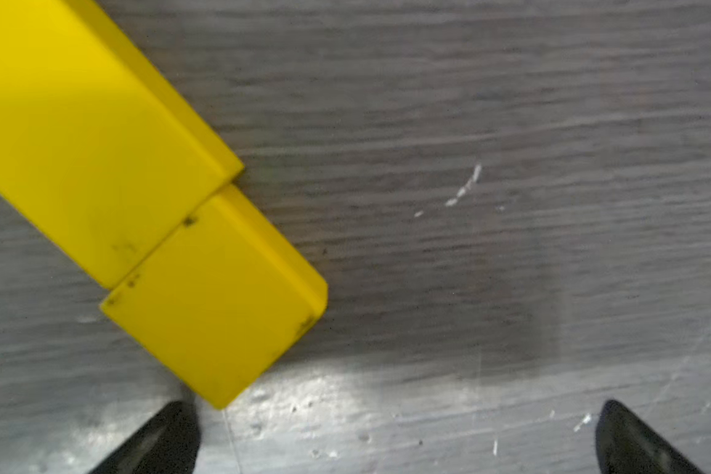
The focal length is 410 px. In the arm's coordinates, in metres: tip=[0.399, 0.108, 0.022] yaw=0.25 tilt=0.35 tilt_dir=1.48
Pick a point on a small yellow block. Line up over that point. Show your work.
Small yellow block: pixel (223, 297)
Where the gripper would land: (403, 397)
Error right in the picture: about -0.036 m
Error up in the picture: about 0.033 m
Picture right, in the arm's axes = (cos(yaw), sin(yaw)) = (cos(0.25), sin(0.25)) = (0.969, 0.247)
Picture up, in the arm's axes = (-sin(yaw), cos(yaw)) = (-0.247, 0.969)
Move = error right * picture right + error up * picture up = -0.036 * (0.969, 0.247) + 0.033 * (-0.247, 0.969) = (-0.043, 0.023) m
Goal = tip + move = (0.399, 0.108) + (-0.043, 0.023) = (0.356, 0.131) m
Distance to move = sqrt((-0.043)^2 + 0.023^2) = 0.049 m
Lined up already (within 0.02 m)? 0.049 >= 0.02, so no
